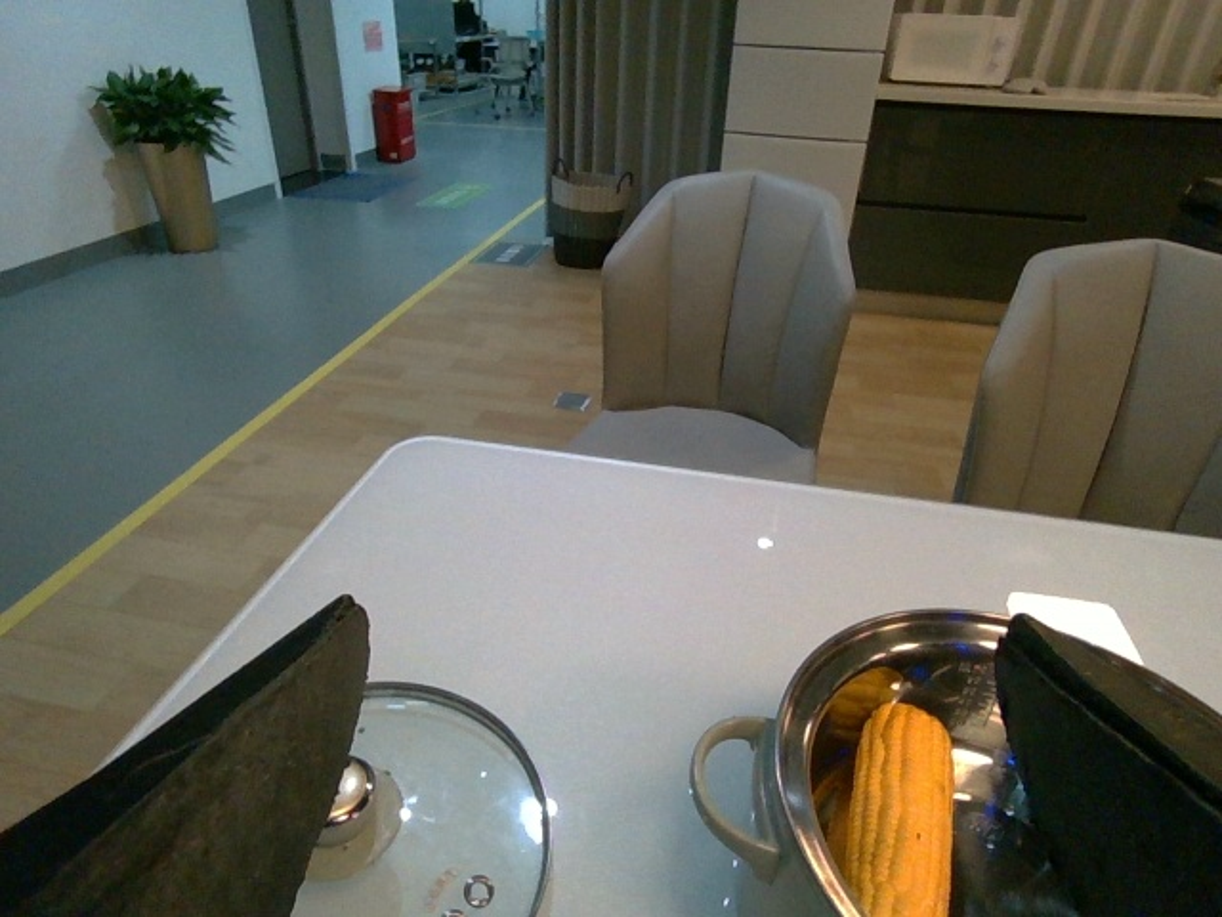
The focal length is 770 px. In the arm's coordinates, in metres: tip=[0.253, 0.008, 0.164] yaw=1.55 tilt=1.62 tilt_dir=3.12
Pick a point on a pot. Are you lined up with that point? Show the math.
Pot: pixel (936, 654)
Spot straight below the gripper: below the picture
Offset right in the picture ≈ 0.178 m
Offset up in the picture ≈ 0.241 m
Picture right, in the arm's axes = (cos(yaw), sin(yaw)) = (cos(1.55), sin(1.55)) = (0.021, 1.000)
Picture up, in the arm's axes = (-sin(yaw), cos(yaw)) = (-1.000, 0.021)
Move = offset right × picture right + offset up × picture up = 0.178 × (0.021, 1.000) + 0.241 × (-1.000, 0.021) = (-0.237, 0.183) m
New position = tip + move = (0.253, 0.008) + (-0.237, 0.183) = (0.016, 0.191) m
Distance to move = √((-0.237)² + 0.183²) = 0.299 m
Lined up (within 0.02 m)? 0.299 ≥ 0.02, so no
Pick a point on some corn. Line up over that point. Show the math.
Corn: pixel (902, 807)
Spot straight below the gripper: below the picture
Offset right in the picture ≈ 0.136 m
Offset up in the picture ≈ 0.160 m
Picture right, in the arm's axes = (cos(yaw), sin(yaw)) = (cos(1.55), sin(1.55)) = (0.021, 1.000)
Picture up, in the arm's axes = (-sin(yaw), cos(yaw)) = (-1.000, 0.021)
Move = offset right × picture right + offset up × picture up = 0.136 × (0.021, 1.000) + 0.160 × (-1.000, 0.021) = (-0.157, 0.139) m
New position = tip + move = (0.253, 0.008) + (-0.157, 0.139) = (0.096, 0.147) m
Distance to move = √((-0.157)² + 0.139²) = 0.210 m
Lined up already (within 0.02 m)? 0.210 ≥ 0.02, so no
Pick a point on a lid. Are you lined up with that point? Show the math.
Lid: pixel (451, 841)
Spot straight below the gripper: below the picture
Offset right in the picture ≈ -0.089 m
Offset up in the picture ≈ 0.212 m
Picture right, in the arm's axes = (cos(yaw), sin(yaw)) = (cos(1.55), sin(1.55)) = (0.021, 1.000)
Picture up, in the arm's axes = (-sin(yaw), cos(yaw)) = (-1.000, 0.021)
Move = offset right × picture right + offset up × picture up = -0.089 × (0.021, 1.000) + 0.212 × (-1.000, 0.021) = (-0.214, -0.085) m
New position = tip + move = (0.253, 0.008) + (-0.214, -0.085) = (0.039, -0.077) m
Distance to move = √((-0.214)² + (-0.085)²) = 0.230 m
Lined up (within 0.02 m)? 0.230 ≥ 0.02, so no
